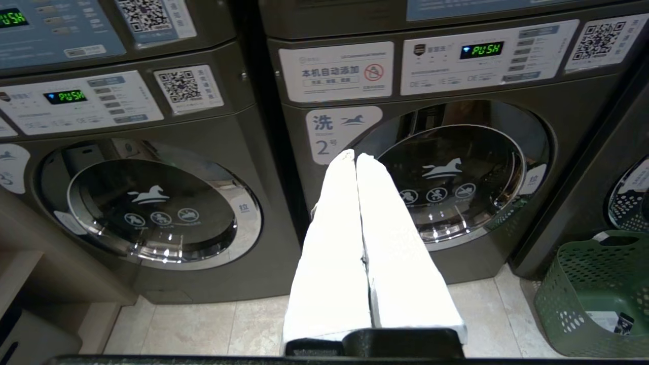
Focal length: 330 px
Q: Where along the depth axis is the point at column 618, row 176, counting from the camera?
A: About 79.9 cm.
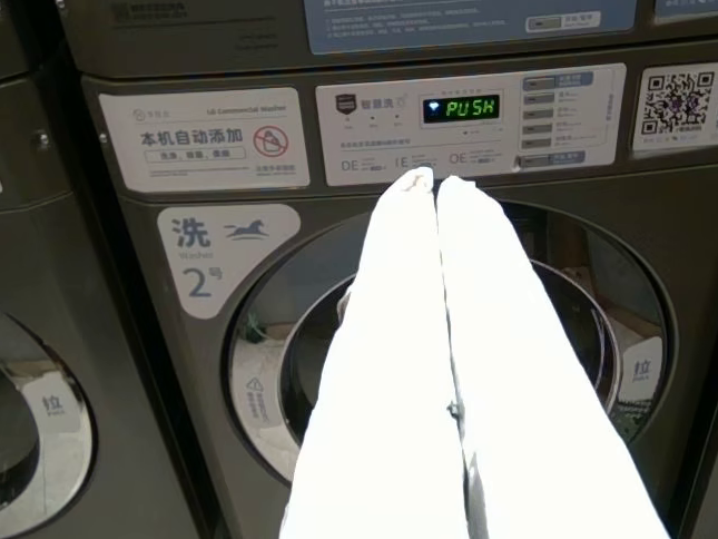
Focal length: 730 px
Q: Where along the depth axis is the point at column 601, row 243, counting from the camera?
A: About 77.9 cm.
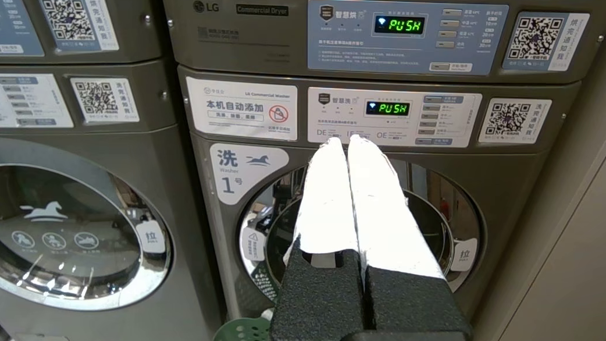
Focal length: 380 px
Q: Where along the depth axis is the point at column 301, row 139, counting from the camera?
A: About 66.9 cm.
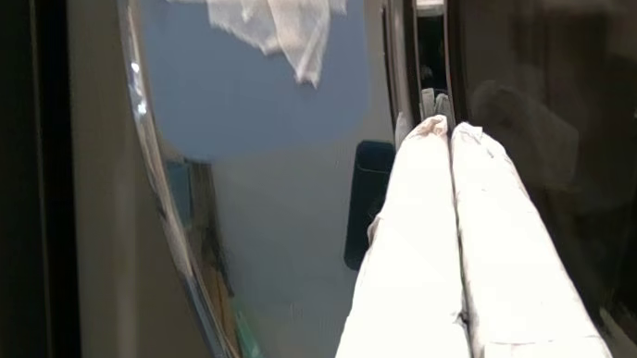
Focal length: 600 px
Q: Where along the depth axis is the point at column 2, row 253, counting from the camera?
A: About 25.5 cm.
